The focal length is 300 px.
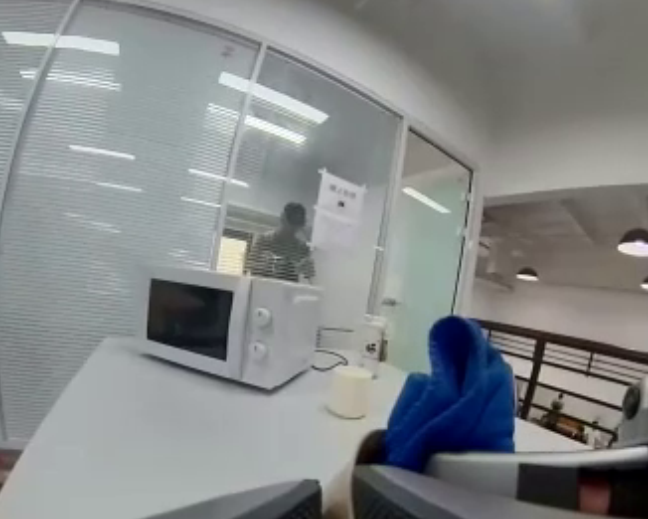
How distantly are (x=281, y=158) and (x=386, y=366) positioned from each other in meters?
1.294

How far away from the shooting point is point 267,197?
5.544 feet

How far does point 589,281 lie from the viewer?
2.964 metres

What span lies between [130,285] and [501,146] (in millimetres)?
3298

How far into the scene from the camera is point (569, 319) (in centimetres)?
302.2

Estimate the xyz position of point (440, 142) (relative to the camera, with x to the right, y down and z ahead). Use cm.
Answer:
(95.9, -101.0, 244.1)

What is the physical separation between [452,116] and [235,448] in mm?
2982

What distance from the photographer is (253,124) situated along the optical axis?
5.444 feet

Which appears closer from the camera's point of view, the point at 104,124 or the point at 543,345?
the point at 104,124

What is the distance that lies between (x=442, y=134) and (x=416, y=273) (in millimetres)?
1223

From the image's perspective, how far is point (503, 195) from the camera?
261.9cm

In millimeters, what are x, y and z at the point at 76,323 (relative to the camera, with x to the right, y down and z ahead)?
(-1176, 248, 1162)

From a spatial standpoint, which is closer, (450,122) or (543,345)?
(543,345)

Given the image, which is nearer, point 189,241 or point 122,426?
point 122,426

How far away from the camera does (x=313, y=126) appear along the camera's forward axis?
6.084 ft

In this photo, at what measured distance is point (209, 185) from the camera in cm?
152.6

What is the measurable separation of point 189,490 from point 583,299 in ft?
14.063

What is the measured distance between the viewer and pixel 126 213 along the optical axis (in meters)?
1.314

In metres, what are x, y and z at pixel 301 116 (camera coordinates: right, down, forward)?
(-0.136, -0.879, 1.812)

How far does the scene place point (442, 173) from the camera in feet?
8.424

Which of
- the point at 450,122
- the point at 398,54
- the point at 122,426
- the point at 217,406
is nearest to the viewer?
the point at 122,426

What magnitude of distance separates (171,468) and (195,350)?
394mm

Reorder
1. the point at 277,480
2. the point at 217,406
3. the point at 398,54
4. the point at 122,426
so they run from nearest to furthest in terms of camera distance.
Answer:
the point at 277,480 < the point at 122,426 < the point at 217,406 < the point at 398,54
